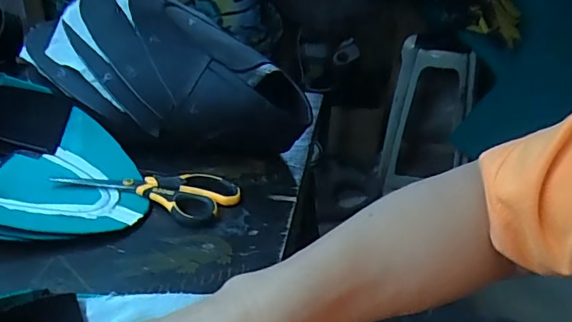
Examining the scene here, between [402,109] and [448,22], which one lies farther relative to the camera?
[402,109]

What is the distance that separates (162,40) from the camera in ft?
1.955

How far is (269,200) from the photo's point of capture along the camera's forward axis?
554 mm

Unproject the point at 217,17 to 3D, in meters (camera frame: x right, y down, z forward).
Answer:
(-0.244, -0.515, 1.755)

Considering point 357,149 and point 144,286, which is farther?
point 357,149

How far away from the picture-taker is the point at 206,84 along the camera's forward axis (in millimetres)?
580

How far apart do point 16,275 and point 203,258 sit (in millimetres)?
164

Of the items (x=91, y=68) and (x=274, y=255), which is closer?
(x=274, y=255)

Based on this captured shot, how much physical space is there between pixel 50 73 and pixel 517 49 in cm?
148.2

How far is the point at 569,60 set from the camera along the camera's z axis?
5.278 feet

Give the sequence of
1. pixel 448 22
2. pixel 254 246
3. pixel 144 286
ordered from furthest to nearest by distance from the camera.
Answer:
pixel 448 22 → pixel 254 246 → pixel 144 286

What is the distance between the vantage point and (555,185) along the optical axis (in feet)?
0.876

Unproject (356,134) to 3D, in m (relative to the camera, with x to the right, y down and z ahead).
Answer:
(0.292, -0.109, 2.002)

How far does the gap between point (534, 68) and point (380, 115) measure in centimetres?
58.2

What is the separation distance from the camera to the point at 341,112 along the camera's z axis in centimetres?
193.5

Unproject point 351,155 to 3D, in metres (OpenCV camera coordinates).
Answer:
(0.275, -0.023, 2.045)

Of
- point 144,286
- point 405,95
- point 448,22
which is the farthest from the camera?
point 405,95

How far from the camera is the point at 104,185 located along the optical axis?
0.542 meters

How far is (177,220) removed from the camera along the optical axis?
1.675ft

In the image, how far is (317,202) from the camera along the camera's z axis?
1.677 metres

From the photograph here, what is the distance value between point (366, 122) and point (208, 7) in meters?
0.758

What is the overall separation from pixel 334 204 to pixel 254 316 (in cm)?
146.8

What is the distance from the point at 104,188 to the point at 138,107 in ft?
0.356
